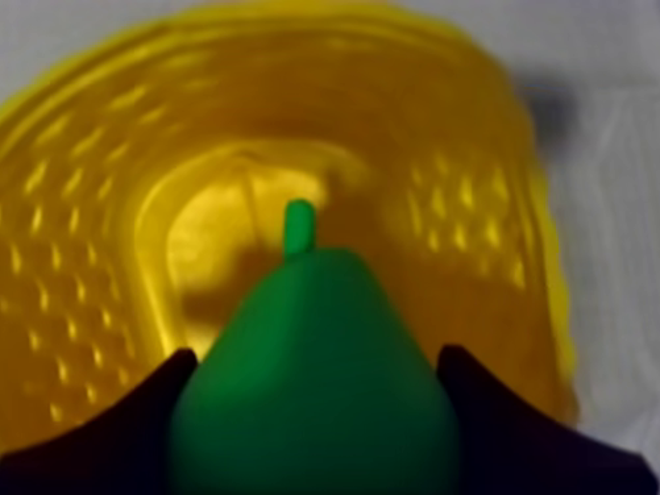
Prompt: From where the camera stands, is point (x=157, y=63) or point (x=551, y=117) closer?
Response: Point (x=157, y=63).

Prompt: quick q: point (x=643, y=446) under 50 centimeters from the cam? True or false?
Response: True.

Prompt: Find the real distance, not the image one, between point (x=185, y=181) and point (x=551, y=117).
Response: Around 17.3 centimeters.

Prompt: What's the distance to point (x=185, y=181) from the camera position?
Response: Around 21.9 centimeters.

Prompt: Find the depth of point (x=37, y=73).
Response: Around 22.3 centimeters.

